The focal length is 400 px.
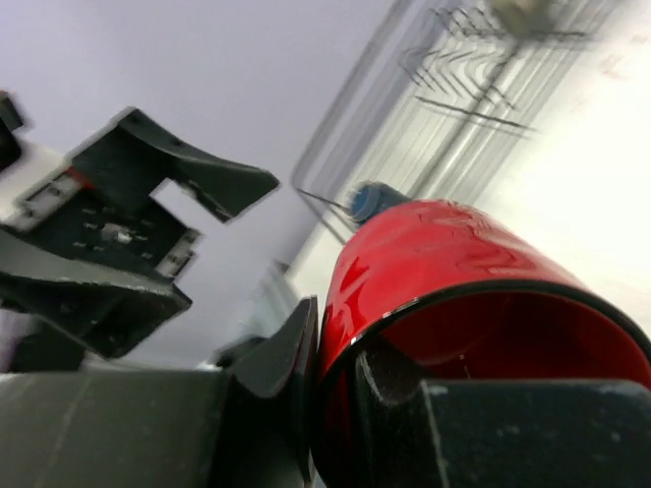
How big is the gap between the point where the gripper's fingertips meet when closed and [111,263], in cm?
16.1

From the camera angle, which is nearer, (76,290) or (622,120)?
(76,290)

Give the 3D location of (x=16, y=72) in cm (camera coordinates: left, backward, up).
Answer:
(38.8, -48.5, 21.8)

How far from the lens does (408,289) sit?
0.297 ft

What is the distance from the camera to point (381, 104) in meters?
0.685

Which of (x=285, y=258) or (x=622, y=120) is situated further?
(x=285, y=258)

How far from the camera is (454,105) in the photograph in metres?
0.548

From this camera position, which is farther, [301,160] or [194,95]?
[301,160]

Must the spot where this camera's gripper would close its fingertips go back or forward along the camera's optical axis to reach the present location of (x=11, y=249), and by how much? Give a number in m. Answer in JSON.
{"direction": "forward", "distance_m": 0.048}

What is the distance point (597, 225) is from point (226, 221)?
31.7 centimetres

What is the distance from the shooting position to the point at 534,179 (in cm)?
41.5

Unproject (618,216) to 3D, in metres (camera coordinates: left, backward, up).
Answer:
(-0.245, -0.340, 0.029)

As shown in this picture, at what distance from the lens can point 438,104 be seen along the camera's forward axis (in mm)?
573

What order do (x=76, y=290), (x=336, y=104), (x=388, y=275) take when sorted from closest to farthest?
(x=388, y=275), (x=76, y=290), (x=336, y=104)

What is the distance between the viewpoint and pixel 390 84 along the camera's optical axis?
2.224 feet

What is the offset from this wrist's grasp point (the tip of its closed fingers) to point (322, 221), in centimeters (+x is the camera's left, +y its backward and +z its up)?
(1.7, -55.1, 6.9)

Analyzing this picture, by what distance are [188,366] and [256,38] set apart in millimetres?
626

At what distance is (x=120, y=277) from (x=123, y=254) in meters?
0.065

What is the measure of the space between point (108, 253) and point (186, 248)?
0.173 ft

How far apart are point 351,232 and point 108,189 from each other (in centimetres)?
41.0

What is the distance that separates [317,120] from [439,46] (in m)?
0.222

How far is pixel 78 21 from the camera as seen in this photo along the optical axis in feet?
1.584

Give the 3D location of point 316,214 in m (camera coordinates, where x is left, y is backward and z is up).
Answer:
(0.031, -0.744, 0.067)

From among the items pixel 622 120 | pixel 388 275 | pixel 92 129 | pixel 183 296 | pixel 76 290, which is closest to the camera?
pixel 388 275

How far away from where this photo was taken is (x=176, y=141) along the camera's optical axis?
272 millimetres

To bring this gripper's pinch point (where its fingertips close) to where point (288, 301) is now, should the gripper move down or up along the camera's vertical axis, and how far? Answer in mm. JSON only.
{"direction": "down", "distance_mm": 69}

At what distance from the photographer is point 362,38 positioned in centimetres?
62.2
